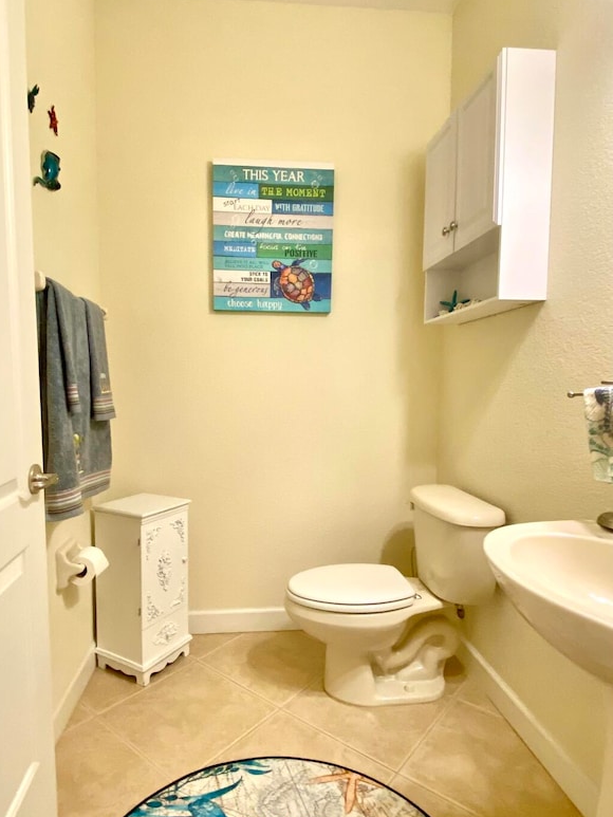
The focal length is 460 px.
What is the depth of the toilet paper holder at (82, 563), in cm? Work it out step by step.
Endpoints: (55, 565), (108, 565)
Actual size ~ 16.3 cm
Size in pixels = 108 - 55 = 53 px
Depth = focal length * actual size / size in pixels = 460 * 16.3 / 53 = 141.5 cm
